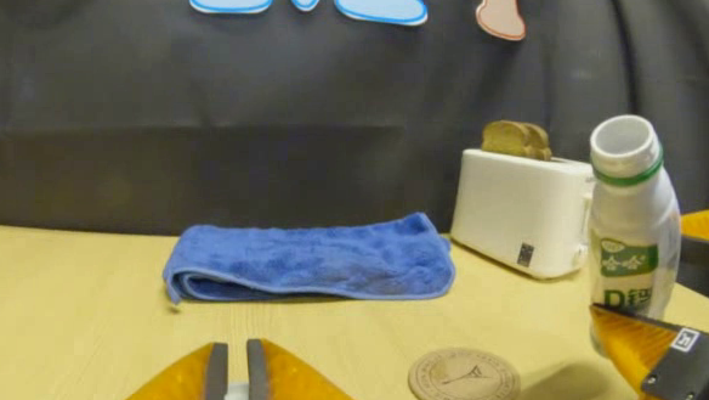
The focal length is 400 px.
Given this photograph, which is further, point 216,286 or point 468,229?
point 468,229

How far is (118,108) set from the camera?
532mm

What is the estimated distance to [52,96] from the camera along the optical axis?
481 millimetres

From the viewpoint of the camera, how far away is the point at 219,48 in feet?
1.862

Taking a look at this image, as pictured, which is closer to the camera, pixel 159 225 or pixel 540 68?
pixel 159 225

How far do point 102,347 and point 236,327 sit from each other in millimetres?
135

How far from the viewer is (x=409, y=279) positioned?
1.594 feet

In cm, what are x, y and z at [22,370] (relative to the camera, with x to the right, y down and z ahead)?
(-25.2, 17.0, 20.5)

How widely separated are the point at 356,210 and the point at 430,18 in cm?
44.2

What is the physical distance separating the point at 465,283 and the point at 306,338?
259 mm

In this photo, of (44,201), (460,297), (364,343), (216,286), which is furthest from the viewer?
(44,201)

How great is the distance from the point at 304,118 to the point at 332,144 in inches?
2.78

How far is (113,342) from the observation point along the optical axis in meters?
0.292

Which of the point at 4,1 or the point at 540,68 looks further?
the point at 540,68

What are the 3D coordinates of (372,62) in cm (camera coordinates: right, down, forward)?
(4.2, -27.2, 66.3)

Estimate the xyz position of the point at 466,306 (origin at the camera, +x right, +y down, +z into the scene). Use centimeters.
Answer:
(14.4, 14.5, 45.2)

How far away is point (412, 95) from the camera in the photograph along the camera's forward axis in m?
0.707

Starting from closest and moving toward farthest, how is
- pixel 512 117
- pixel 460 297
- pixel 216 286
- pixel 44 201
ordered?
1. pixel 216 286
2. pixel 460 297
3. pixel 44 201
4. pixel 512 117

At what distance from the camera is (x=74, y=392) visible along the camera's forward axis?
0.679ft

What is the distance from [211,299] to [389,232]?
12.74 inches

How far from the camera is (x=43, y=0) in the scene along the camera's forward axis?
1.383 feet

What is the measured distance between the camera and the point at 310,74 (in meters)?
0.632

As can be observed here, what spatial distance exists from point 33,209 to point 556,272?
86.9 cm
